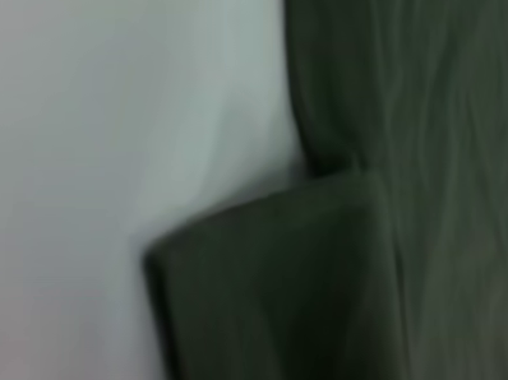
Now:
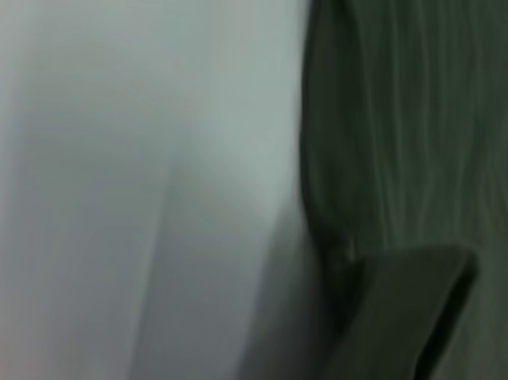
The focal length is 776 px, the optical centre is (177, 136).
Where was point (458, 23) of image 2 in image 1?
out of view
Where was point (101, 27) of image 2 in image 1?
out of view
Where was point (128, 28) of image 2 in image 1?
out of view
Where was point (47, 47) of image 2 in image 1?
out of view
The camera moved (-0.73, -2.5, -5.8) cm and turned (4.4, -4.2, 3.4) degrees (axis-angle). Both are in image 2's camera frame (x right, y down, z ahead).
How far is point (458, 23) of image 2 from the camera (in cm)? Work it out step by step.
Match in image 1: out of view, so can't triangulate
Estimated depth ≈ 42.7 cm
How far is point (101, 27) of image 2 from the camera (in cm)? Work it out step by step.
Match in image 1: out of view, so can't triangulate
Estimated depth ≈ 22.3 cm
